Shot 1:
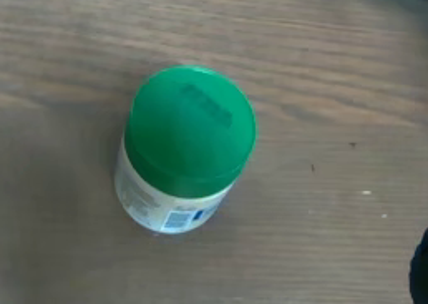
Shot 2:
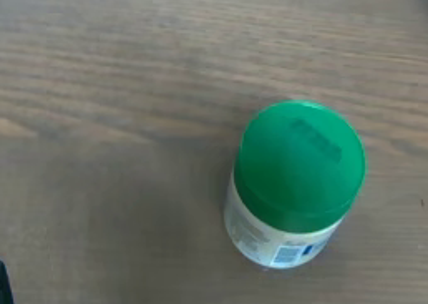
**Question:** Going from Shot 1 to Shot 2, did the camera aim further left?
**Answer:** yes

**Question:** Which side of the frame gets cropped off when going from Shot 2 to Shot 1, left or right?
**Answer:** left

